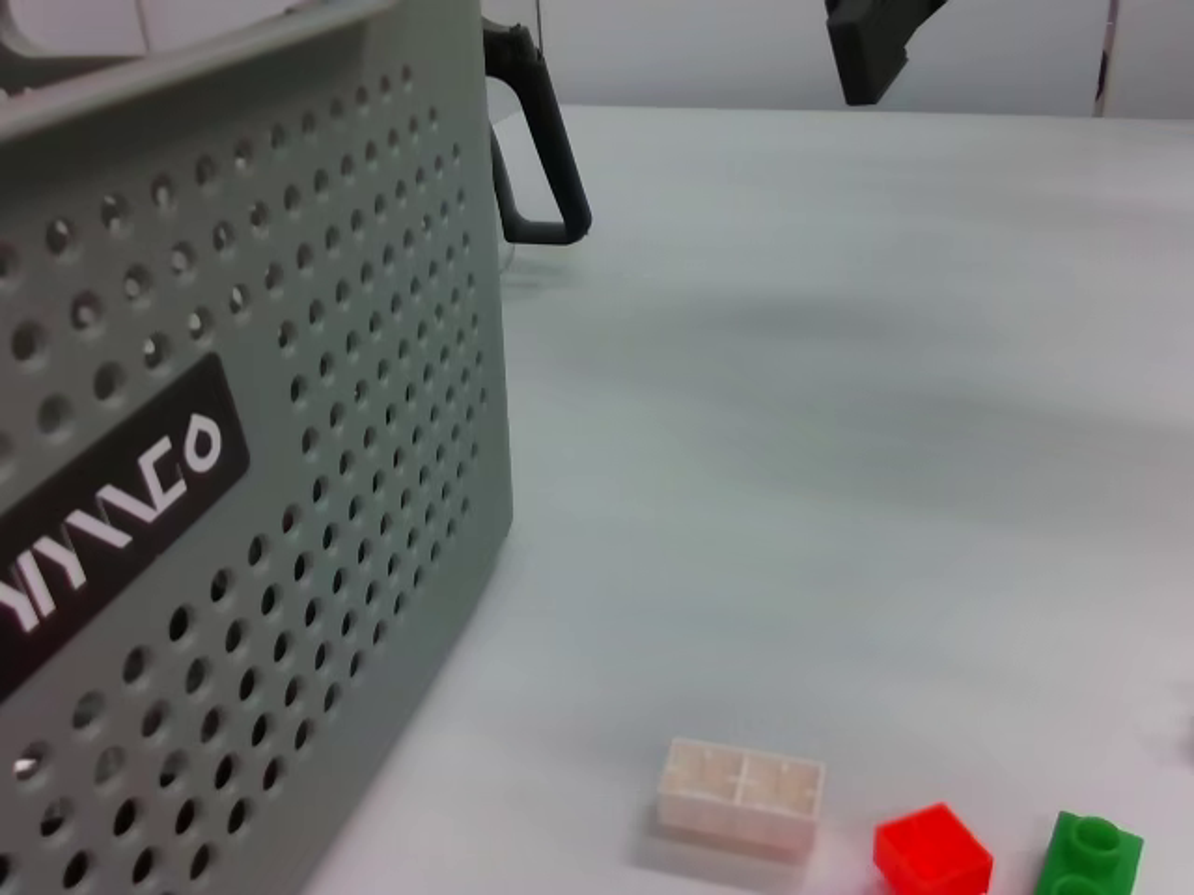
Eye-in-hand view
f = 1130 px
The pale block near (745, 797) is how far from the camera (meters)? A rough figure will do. 0.23 m.
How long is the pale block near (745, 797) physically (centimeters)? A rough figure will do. 3 cm.
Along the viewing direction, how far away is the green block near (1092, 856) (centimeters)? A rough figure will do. 21 cm.
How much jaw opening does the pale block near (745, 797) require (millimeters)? 19 mm.
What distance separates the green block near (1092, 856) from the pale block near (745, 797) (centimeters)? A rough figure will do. 6 cm.
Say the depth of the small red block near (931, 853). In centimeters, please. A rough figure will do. 21 cm.
